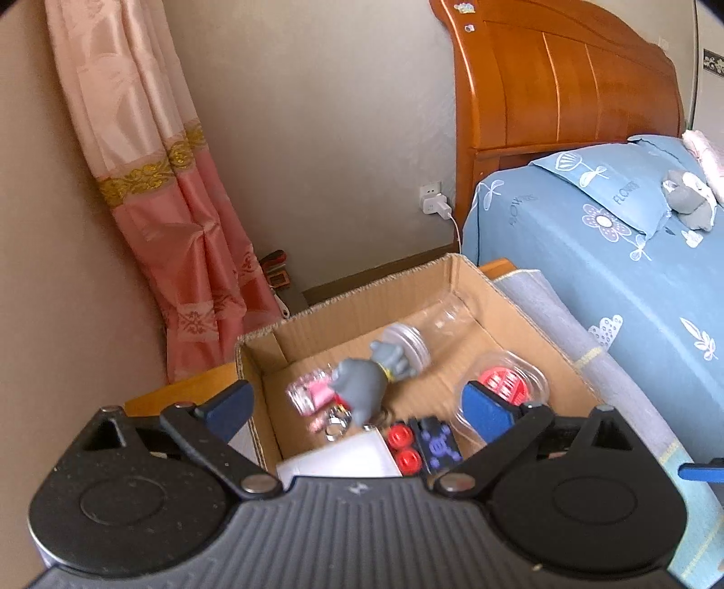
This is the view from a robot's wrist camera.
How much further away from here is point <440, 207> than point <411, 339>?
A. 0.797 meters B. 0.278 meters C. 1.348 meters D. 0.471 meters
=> A.
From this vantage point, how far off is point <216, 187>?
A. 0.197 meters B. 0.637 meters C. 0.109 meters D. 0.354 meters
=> B.
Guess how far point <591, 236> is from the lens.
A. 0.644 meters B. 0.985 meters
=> A.
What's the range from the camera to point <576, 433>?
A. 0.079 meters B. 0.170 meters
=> A.
